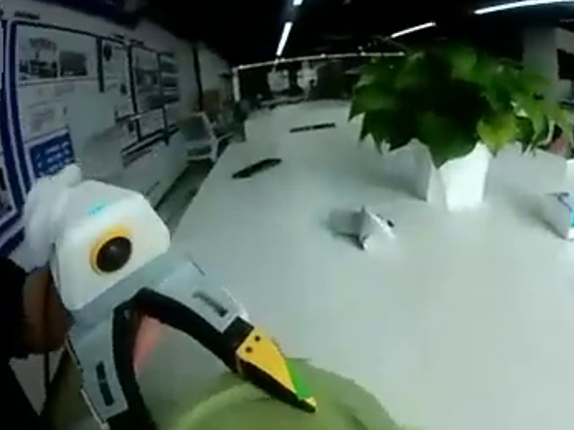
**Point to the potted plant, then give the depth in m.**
454,111, 0.48m

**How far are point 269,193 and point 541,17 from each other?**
Around 5.16m.

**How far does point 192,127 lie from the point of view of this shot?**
Estimated at 3.57m.

